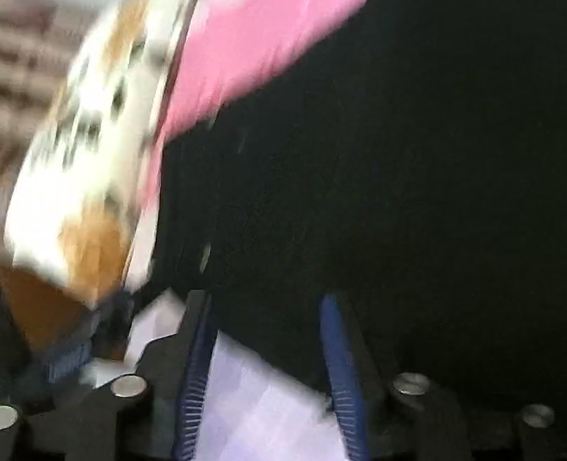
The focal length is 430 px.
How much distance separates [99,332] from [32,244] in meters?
0.633

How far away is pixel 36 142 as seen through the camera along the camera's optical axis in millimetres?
826

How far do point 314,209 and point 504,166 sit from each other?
11.2cm

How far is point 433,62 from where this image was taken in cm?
17.0

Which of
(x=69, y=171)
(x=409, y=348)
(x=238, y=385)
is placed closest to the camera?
(x=409, y=348)

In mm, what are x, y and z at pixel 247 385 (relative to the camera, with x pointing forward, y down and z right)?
(271, 102, -23)

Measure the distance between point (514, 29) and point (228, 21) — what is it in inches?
17.55

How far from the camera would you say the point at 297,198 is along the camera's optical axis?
0.815ft

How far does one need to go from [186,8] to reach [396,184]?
65.4cm

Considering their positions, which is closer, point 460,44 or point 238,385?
point 460,44

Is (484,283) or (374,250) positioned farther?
(374,250)

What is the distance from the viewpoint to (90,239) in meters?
0.682

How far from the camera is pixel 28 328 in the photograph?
40.83 inches

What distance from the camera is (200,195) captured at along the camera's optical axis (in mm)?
347

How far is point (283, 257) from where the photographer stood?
0.820 feet

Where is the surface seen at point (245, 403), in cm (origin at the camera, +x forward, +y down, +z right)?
(26.7, 11.4, -2.4)

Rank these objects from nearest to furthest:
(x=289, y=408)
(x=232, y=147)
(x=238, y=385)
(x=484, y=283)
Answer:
1. (x=484, y=283)
2. (x=289, y=408)
3. (x=238, y=385)
4. (x=232, y=147)

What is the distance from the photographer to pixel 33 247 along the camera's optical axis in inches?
29.61

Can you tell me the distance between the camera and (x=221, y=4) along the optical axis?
561 mm

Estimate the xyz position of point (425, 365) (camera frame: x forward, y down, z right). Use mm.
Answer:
(153, 52, 54)

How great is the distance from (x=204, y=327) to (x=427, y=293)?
3.62 inches

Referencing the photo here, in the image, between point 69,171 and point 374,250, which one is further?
point 69,171
